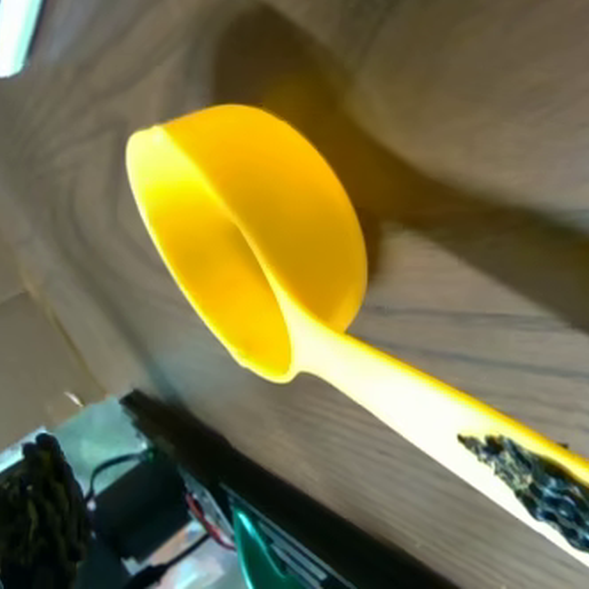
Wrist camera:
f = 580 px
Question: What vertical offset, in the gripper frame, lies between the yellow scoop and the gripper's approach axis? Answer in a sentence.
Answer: Seen from the wrist camera, the yellow scoop sits off the gripper axis vertically, at 3.6 centimetres up.

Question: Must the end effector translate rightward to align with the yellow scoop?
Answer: nope

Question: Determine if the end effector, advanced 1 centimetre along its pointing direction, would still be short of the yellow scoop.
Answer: yep

